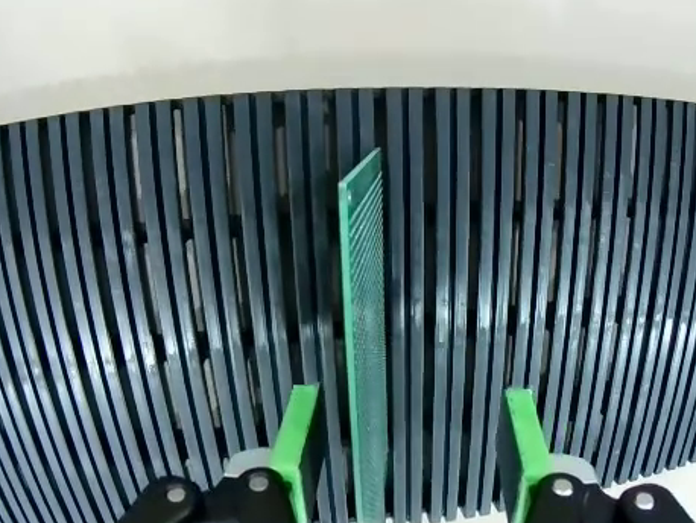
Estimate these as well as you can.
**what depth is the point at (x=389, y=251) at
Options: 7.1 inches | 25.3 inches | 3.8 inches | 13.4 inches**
7.1 inches

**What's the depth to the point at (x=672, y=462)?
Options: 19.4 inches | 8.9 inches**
8.9 inches

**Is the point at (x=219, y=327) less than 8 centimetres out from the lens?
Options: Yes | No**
No

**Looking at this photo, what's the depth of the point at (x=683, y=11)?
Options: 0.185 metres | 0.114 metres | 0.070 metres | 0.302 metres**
0.185 metres

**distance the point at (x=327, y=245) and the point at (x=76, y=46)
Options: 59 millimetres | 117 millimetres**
117 millimetres

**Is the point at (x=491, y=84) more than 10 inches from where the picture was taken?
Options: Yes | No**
No

